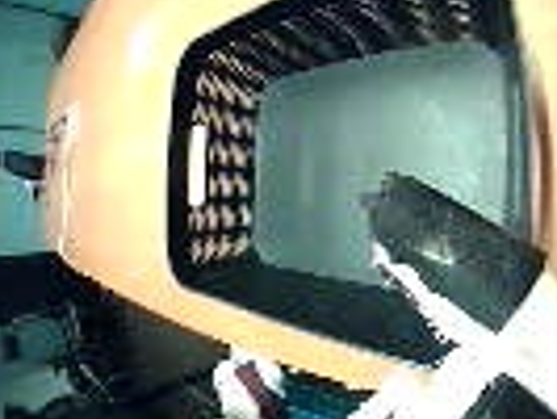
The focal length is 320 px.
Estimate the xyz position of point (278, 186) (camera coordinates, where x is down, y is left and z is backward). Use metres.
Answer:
(-0.033, 0.000, -0.439)

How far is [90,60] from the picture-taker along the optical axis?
1240 mm

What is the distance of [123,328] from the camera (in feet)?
10.39

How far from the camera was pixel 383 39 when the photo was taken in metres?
0.30

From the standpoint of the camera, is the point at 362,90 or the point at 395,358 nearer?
the point at 395,358

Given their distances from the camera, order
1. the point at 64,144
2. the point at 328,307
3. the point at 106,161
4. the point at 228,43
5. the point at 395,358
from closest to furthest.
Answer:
the point at 395,358, the point at 328,307, the point at 228,43, the point at 106,161, the point at 64,144

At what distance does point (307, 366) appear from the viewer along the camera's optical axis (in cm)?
41.1

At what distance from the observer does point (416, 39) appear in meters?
0.28

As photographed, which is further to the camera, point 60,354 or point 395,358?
point 60,354

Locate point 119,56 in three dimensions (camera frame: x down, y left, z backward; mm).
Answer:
(-512, 538, -936)

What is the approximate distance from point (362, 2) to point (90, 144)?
1.19m

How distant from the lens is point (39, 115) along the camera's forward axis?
445.9 cm

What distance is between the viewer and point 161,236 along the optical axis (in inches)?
27.18

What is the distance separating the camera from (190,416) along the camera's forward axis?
220.8cm

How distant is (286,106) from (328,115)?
0.07 metres

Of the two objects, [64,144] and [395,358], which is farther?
[64,144]

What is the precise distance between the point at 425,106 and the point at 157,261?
0.64 meters

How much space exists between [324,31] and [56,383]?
17.060 feet

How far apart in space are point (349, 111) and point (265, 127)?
140 millimetres

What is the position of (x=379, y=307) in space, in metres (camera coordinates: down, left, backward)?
(0.092, -0.093, -0.275)

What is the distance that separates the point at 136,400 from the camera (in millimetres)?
1036

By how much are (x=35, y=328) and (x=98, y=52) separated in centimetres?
310.5

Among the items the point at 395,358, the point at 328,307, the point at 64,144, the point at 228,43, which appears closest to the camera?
the point at 395,358
